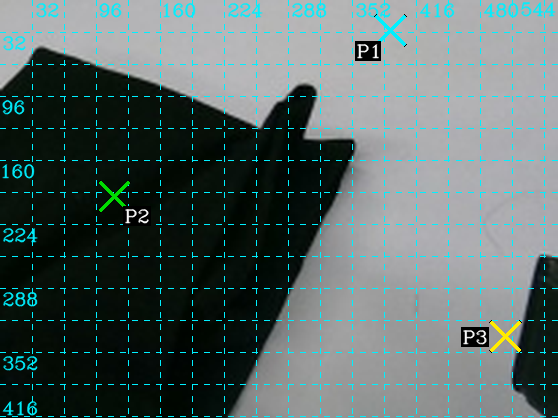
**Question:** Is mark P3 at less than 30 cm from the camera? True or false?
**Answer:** True.

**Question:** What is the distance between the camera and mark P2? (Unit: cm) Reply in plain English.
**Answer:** The camera is separated from mark P2 by 22.2 cm.

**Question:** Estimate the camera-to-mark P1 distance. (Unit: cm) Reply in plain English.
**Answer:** Along the camera's viewing axis, mark P1 is 29.0 cm out.

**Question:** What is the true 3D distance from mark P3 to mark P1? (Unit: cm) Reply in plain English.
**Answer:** The real-world distance between mark P3 and mark P1 is approximately 16.0 cm.

